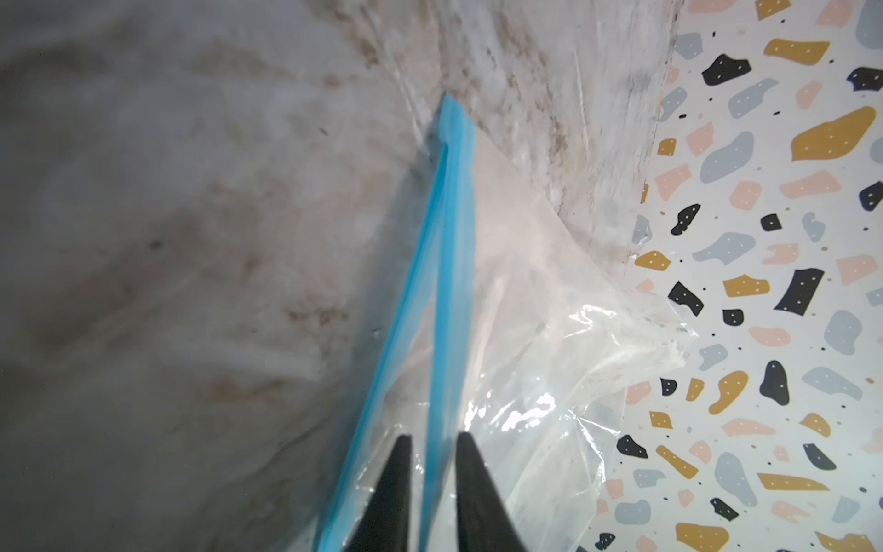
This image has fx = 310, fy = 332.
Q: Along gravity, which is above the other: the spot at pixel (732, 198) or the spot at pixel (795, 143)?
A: The spot at pixel (795, 143) is higher.
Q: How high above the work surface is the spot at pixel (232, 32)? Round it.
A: It's 0 inches up.
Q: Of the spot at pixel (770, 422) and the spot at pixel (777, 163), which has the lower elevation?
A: It's the spot at pixel (777, 163).
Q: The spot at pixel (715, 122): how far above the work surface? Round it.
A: It's 2 inches up.
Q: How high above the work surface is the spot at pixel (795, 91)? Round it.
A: It's 4 inches up.
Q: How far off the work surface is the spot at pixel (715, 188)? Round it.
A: Its height is 3 inches.
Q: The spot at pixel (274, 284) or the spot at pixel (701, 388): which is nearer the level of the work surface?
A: It's the spot at pixel (274, 284).
